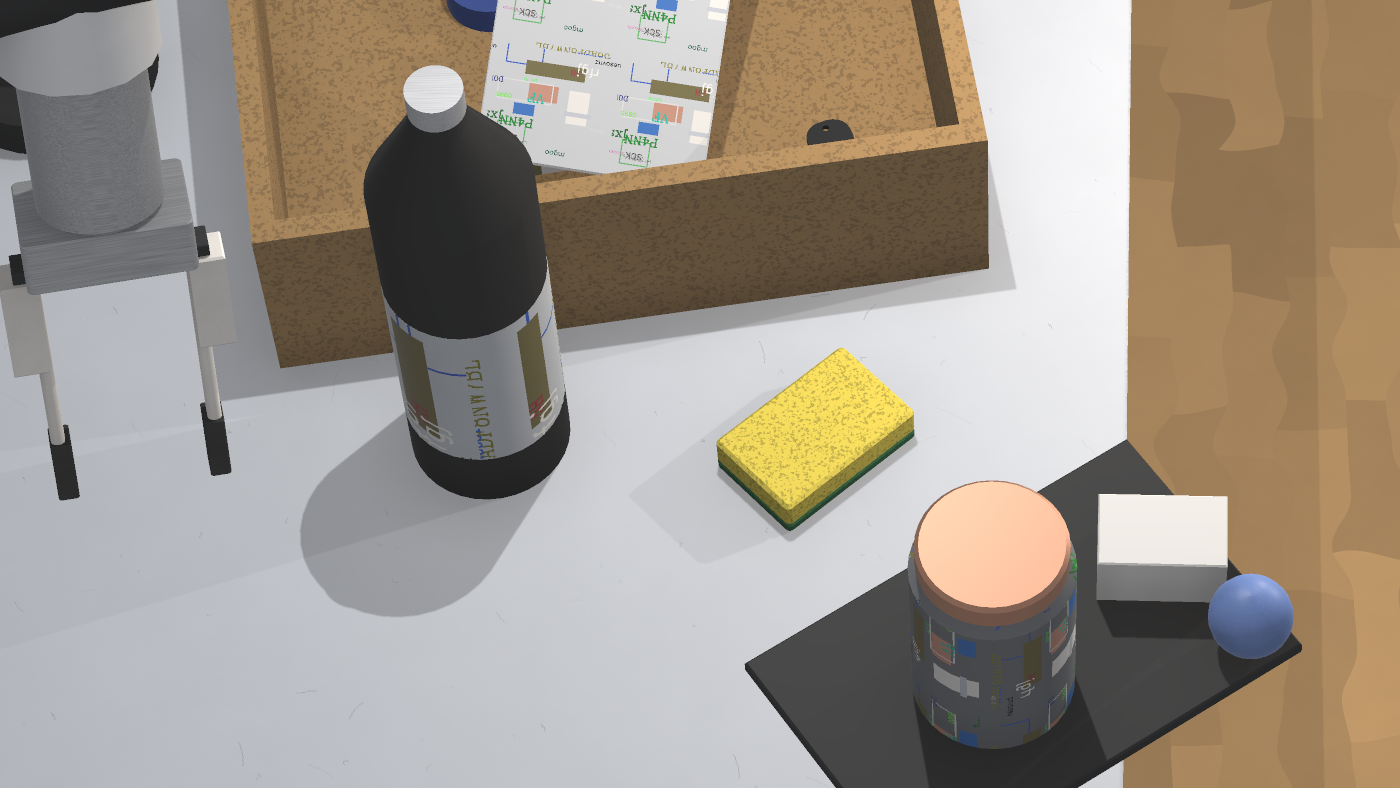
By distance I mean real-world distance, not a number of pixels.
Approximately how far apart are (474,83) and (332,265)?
0.711 ft

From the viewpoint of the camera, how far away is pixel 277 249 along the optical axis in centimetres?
255.5

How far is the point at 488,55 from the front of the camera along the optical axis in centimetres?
275.8

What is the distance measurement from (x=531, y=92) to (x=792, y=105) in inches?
6.82

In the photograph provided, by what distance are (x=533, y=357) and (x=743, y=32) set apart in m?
0.336

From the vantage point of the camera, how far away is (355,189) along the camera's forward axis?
8.889ft

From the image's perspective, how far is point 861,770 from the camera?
2.206m

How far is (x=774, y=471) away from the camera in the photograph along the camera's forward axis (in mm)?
2562

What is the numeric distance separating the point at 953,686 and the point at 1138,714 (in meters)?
0.104

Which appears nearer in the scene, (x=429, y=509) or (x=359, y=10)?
(x=429, y=509)

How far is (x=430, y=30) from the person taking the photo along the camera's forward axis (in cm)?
277.0

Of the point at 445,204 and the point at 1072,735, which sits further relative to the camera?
the point at 445,204

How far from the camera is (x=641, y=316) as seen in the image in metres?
2.652

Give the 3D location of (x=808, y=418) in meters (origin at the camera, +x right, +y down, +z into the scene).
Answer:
(0.059, 0.013, 2.579)

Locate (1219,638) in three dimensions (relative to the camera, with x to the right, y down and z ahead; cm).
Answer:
(24.2, 11.4, 220.9)

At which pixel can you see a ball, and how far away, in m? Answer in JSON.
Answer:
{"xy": [1250, 616], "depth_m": 2.197}

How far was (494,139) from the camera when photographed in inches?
94.28

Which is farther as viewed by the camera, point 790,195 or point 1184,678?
point 790,195

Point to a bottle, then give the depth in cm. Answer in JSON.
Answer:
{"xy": [467, 293], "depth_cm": 242.9}
